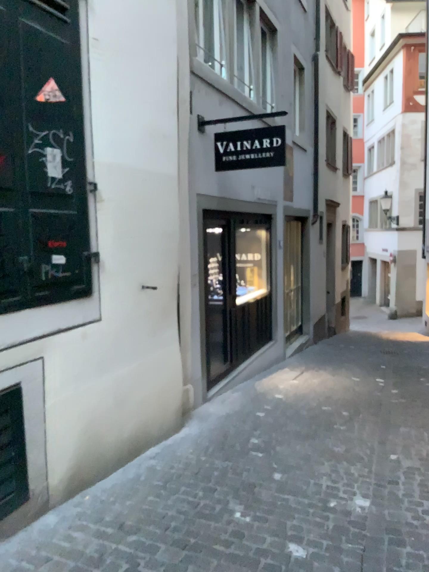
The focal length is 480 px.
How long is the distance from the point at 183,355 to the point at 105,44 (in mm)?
2840

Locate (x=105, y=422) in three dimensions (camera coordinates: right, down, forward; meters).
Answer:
(-0.70, 0.93, 3.13)

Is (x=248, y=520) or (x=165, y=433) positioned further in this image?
(x=165, y=433)

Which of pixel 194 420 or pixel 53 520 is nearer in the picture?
pixel 53 520

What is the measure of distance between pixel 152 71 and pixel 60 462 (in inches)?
105

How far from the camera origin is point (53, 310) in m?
2.64

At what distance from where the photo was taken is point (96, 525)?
2.55m

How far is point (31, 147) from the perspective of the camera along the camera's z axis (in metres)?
2.44

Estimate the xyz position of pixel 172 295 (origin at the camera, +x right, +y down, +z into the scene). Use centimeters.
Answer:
(-35, 13, 408)

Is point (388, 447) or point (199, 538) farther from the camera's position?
point (388, 447)

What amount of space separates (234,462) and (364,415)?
1.94m

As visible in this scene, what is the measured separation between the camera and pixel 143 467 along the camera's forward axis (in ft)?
11.0

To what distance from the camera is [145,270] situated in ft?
11.5

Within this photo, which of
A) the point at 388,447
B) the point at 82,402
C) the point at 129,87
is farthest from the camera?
the point at 388,447

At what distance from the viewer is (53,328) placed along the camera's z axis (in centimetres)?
265

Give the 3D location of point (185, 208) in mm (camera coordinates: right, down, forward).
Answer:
(-271, -694, 4648)

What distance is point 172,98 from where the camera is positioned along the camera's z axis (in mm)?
3807

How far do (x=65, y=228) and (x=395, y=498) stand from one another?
2653mm

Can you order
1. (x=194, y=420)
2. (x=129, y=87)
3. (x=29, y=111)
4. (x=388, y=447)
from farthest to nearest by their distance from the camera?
(x=194, y=420) → (x=388, y=447) → (x=129, y=87) → (x=29, y=111)

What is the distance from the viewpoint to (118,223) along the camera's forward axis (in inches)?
125

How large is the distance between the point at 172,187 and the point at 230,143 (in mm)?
1315

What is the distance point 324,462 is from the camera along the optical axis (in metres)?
3.62

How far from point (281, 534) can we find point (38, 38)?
2.89m
